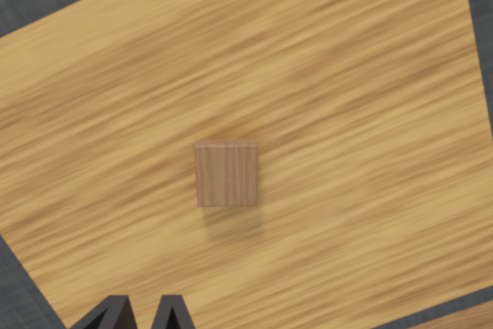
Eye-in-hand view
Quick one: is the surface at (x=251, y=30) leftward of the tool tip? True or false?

False.

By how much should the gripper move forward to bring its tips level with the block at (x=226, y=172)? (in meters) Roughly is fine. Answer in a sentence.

Along the gripper's pointing direction, the block at (x=226, y=172) lies ahead of the fingertips by 0.17 meters.

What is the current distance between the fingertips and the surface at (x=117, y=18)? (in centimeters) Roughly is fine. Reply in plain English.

Straight-line range from the fingertips to the surface at (x=117, y=18): 22 centimeters.

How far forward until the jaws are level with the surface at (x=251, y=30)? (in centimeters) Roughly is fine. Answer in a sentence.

The approach-axis offset between the TCP and the surface at (x=251, y=30) is 22 centimeters.

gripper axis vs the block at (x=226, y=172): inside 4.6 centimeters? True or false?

False.

